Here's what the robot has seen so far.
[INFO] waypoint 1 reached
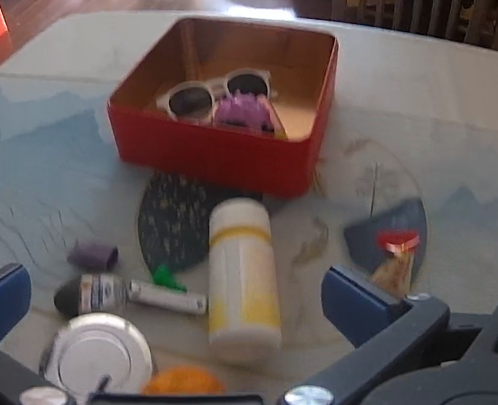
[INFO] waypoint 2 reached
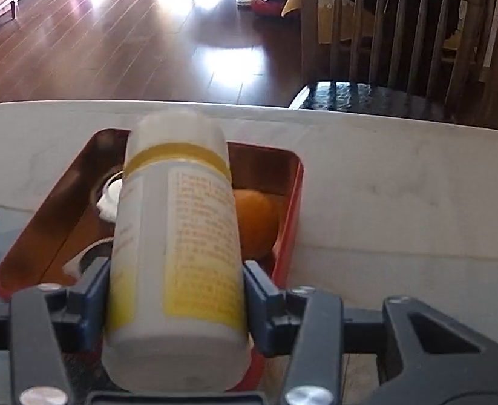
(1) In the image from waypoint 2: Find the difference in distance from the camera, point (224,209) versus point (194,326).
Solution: about 3.1 cm
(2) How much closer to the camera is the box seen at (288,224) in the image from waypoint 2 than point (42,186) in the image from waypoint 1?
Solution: 8.7 cm
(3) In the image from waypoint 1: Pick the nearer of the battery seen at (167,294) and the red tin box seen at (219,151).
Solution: the battery
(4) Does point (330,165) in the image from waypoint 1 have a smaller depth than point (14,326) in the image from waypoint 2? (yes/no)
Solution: no
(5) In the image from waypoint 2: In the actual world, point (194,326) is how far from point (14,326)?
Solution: about 4.2 cm
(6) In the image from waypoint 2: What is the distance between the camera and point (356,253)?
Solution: about 36.3 cm
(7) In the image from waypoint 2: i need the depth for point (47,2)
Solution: about 286.9 cm
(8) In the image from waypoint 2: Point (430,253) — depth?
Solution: about 35.9 cm
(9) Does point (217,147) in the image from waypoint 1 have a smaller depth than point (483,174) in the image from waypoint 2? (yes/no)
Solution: yes
